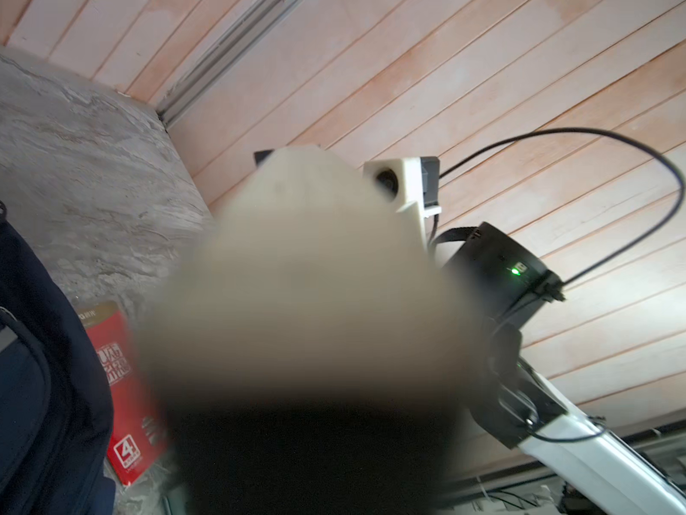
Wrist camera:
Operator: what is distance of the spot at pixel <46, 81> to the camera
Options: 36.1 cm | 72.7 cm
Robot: 36.1 cm
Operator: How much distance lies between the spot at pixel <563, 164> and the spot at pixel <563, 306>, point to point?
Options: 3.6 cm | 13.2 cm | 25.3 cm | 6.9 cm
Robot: 25.3 cm
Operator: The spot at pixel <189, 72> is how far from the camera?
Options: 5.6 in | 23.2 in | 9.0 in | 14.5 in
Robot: 23.2 in
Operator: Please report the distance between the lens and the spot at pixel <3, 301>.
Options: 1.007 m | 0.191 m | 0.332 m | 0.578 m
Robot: 0.191 m
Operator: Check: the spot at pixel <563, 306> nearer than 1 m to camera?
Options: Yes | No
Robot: Yes
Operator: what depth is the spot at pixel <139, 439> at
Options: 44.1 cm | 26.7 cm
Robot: 26.7 cm
